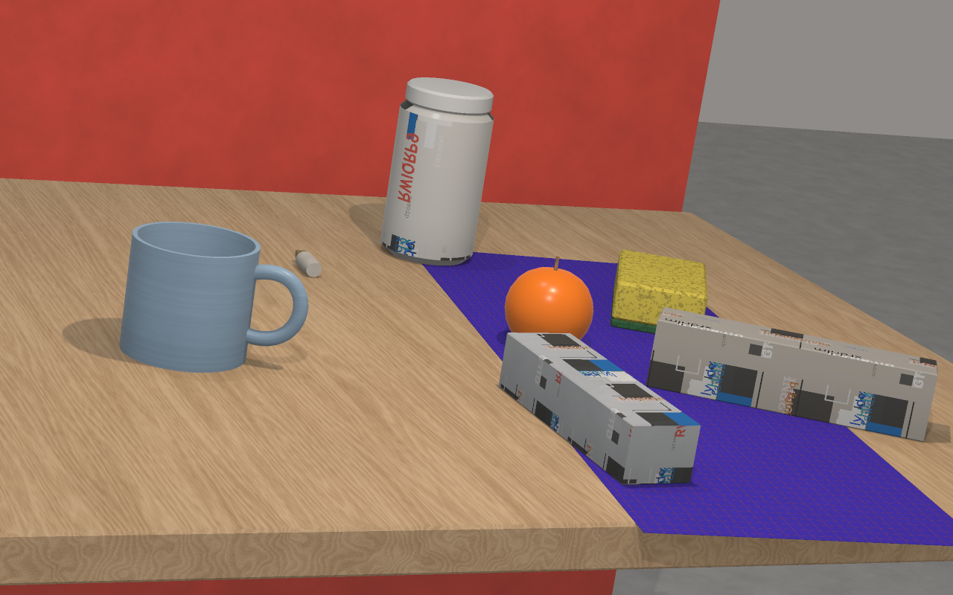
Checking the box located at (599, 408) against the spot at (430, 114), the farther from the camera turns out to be the spot at (430, 114).
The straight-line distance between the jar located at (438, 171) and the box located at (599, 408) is 1.4 ft.
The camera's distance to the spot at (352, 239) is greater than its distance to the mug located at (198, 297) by 1.3 ft.
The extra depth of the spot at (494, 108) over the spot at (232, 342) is 1.9 ft.
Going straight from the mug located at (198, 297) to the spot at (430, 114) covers 1.2 ft.
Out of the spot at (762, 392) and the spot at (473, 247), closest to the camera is the spot at (762, 392).
